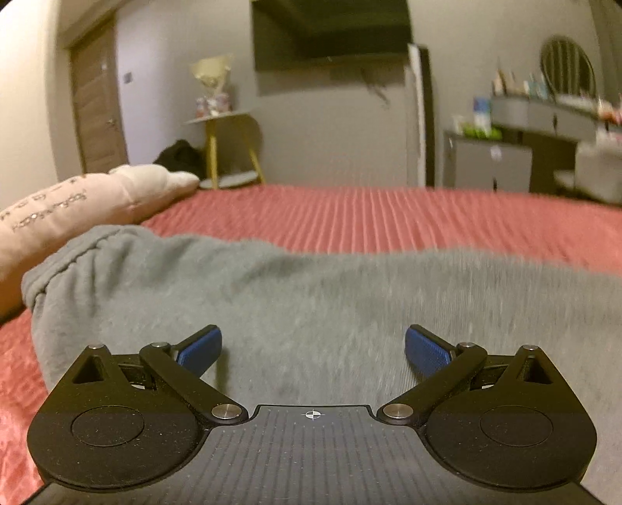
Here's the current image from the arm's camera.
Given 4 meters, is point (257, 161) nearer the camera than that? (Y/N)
Y.
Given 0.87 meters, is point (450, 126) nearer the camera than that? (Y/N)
N.
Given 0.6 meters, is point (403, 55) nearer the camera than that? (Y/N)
N.
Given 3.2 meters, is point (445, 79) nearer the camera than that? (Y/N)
Y.
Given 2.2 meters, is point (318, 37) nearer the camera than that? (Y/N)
Y.
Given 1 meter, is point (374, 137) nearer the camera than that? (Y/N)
N.
